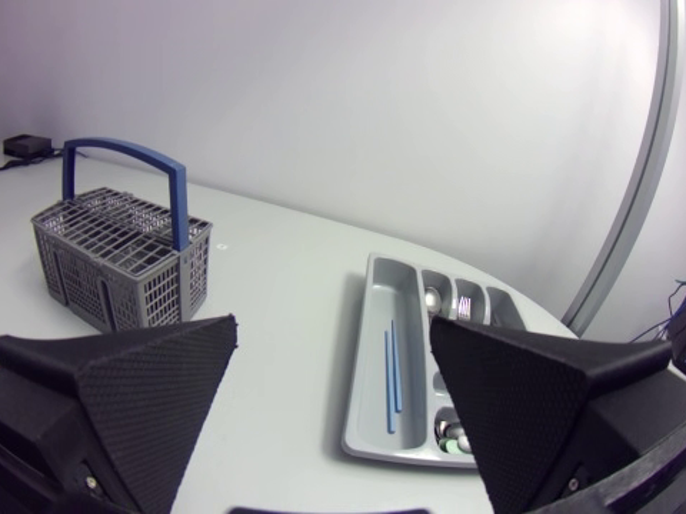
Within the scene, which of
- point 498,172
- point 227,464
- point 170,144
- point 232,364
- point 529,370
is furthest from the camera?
point 170,144

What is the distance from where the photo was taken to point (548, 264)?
81.2cm

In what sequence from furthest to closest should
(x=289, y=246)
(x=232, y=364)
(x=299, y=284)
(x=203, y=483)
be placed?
1. (x=289, y=246)
2. (x=299, y=284)
3. (x=232, y=364)
4. (x=203, y=483)

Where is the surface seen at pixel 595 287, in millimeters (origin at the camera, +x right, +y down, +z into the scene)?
(565, 77, 567)

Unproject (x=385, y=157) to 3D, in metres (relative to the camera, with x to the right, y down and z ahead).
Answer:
(0.100, -0.233, 0.736)

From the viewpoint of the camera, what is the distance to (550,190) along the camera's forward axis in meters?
0.71

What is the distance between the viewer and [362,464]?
275 mm

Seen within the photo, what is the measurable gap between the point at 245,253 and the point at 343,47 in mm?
501

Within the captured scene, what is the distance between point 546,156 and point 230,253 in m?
0.77

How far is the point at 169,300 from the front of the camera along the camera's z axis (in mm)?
316

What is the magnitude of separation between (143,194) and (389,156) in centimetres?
60.1

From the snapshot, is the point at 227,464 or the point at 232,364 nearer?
the point at 227,464

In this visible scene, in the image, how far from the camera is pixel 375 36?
0.60m

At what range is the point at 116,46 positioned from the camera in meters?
0.63

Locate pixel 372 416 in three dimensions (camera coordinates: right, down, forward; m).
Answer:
(0.033, 0.178, 0.332)

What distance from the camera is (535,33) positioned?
53.6 centimetres

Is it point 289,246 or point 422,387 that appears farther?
point 289,246

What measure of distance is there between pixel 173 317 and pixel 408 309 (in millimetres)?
350

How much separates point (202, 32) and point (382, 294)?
761mm

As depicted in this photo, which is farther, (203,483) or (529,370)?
(203,483)

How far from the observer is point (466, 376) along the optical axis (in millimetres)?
82

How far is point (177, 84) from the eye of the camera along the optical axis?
688 mm

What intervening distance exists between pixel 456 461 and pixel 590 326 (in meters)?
0.96
